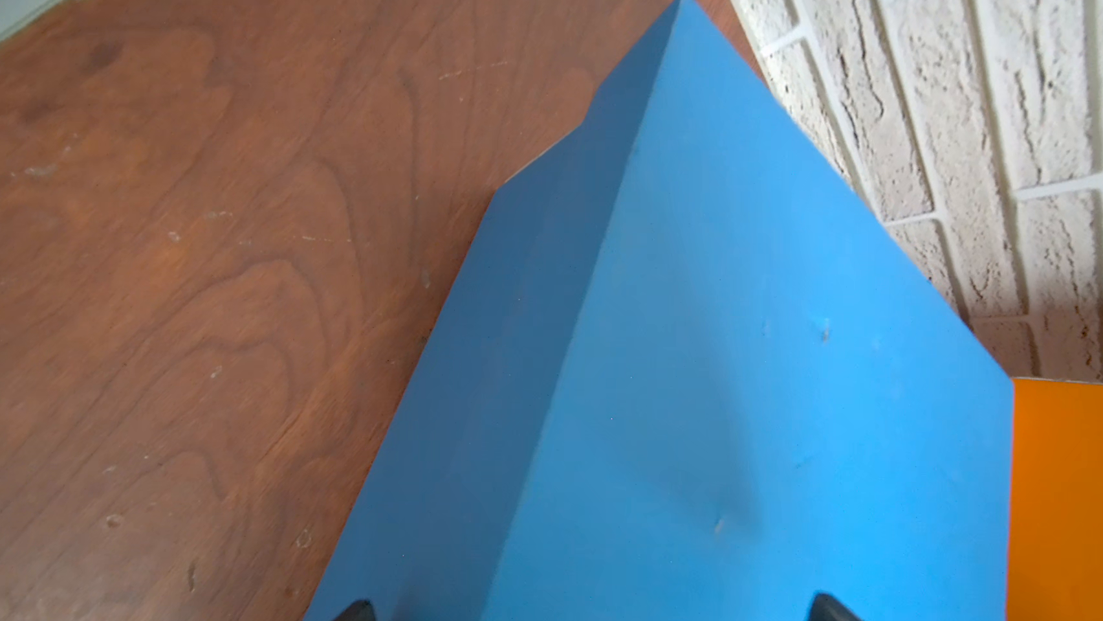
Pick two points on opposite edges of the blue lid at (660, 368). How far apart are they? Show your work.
Real span ≈ 26.4 cm
Endpoints: (416, 368), (999, 368)
Apparent span = 999 - 416 = 583 px
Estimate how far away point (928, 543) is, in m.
0.16
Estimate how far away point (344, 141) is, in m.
0.18
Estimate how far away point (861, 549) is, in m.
0.14
